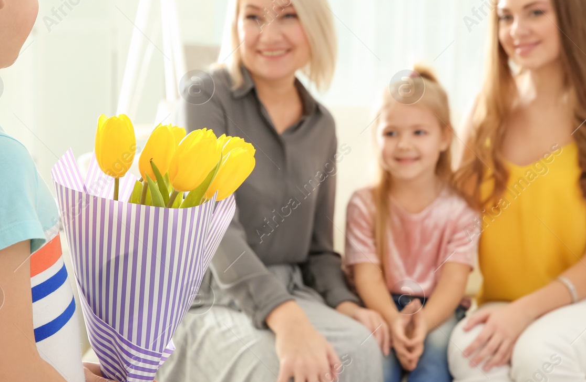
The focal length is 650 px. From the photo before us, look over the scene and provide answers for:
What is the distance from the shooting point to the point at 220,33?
3614 mm

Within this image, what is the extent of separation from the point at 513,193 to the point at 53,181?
1.15 meters

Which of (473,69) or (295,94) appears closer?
(295,94)

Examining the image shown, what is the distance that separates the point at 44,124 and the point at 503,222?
254 cm

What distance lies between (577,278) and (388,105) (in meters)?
0.58

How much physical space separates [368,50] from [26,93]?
179 cm

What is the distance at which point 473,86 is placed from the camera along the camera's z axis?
3.58 meters

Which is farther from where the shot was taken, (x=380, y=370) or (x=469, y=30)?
(x=469, y=30)

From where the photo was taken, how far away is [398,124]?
1552 mm

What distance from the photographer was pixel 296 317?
4.11 feet

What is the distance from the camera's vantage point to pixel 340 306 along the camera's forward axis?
4.78ft

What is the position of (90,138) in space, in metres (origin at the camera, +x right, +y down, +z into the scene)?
(-1.10, -0.28, 3.55)

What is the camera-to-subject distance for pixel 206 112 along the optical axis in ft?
4.60

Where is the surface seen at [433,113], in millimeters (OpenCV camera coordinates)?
(340, -187, 1572)

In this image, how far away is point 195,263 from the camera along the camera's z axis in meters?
0.64

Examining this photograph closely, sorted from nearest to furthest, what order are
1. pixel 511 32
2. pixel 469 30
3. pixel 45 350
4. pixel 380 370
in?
pixel 45 350, pixel 380 370, pixel 511 32, pixel 469 30

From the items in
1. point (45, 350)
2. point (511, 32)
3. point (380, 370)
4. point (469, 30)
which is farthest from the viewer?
point (469, 30)

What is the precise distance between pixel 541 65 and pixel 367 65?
84.8 inches

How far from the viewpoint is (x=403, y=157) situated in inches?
61.0

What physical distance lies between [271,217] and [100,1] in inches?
96.7

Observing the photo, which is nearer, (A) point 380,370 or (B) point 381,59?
(A) point 380,370

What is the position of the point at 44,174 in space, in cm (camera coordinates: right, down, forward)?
(-124, -8, 329)

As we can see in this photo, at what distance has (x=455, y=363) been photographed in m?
1.36
